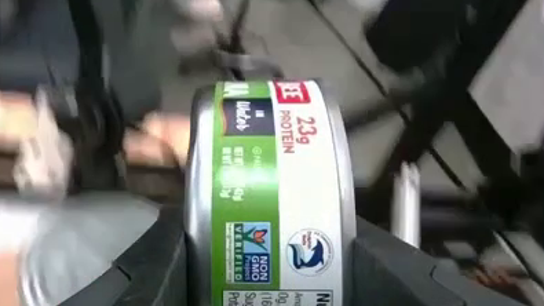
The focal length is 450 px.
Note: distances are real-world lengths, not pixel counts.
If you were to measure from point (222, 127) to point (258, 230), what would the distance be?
23mm

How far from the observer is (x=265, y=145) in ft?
0.294

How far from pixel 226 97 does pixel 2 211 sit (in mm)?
444

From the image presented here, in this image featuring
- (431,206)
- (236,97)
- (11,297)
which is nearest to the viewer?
(236,97)

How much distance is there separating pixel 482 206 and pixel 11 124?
71.2cm

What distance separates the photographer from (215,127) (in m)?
0.091

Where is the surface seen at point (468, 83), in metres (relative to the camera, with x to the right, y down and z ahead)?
(0.209, -0.075, 0.507)

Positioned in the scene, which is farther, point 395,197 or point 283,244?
point 395,197

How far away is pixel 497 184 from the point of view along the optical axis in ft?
2.400

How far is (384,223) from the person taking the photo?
0.618 meters

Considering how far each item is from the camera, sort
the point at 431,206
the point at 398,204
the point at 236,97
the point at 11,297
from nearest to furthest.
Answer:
1. the point at 236,97
2. the point at 11,297
3. the point at 398,204
4. the point at 431,206

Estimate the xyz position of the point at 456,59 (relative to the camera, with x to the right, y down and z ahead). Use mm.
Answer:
(193, -99, 499)

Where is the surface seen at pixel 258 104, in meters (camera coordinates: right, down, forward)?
(-0.003, -0.011, 0.096)

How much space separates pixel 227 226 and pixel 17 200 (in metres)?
0.461

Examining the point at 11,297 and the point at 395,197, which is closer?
the point at 11,297

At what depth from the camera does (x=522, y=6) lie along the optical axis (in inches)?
18.45

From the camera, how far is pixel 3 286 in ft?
1.144

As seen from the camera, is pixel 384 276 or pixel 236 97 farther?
pixel 236 97

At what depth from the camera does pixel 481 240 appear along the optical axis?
2.320 ft

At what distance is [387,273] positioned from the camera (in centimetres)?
7.4

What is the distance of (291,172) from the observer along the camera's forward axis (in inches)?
3.45

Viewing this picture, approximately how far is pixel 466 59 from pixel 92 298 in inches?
19.97

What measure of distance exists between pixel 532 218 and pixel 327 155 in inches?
30.07
